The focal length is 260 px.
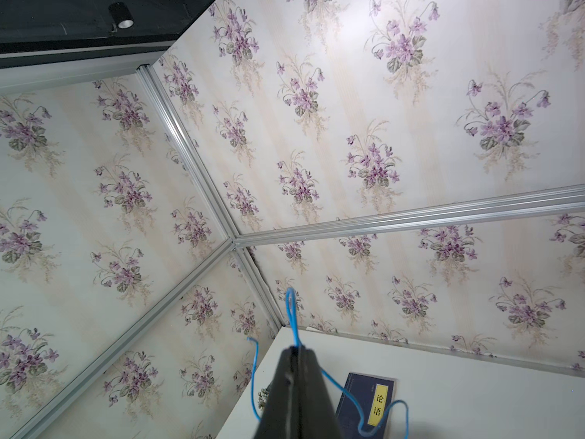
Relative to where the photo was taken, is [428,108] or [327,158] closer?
[428,108]

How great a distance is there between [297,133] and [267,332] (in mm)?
729

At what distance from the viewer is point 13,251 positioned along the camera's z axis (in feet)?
1.699

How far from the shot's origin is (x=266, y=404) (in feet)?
0.226

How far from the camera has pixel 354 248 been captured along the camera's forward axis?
0.723m

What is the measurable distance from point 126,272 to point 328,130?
1.987 ft

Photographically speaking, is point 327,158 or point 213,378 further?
point 213,378

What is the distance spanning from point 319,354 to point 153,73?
0.934m

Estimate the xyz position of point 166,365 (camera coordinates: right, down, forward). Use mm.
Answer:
(-349, 378, 725)

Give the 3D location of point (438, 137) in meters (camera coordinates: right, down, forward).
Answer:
(0.280, -0.147, 0.495)

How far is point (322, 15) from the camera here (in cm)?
48.6

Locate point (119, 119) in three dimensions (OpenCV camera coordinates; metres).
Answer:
(-0.458, -0.247, 0.683)

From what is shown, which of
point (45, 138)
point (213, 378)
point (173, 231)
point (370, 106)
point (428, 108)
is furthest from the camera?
point (213, 378)

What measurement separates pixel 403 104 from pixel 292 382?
20.96 inches

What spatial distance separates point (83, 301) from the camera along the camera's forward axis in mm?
596

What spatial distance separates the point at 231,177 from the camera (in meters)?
0.810

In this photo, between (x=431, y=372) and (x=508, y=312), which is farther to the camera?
(x=431, y=372)

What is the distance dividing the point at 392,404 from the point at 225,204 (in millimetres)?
705

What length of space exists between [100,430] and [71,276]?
0.335 meters

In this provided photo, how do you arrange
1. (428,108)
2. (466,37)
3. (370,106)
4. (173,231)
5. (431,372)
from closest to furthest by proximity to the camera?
(466,37) < (428,108) < (370,106) < (431,372) < (173,231)

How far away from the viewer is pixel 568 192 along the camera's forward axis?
42.7 cm

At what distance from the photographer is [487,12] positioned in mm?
382

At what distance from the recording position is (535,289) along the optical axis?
21.14 inches
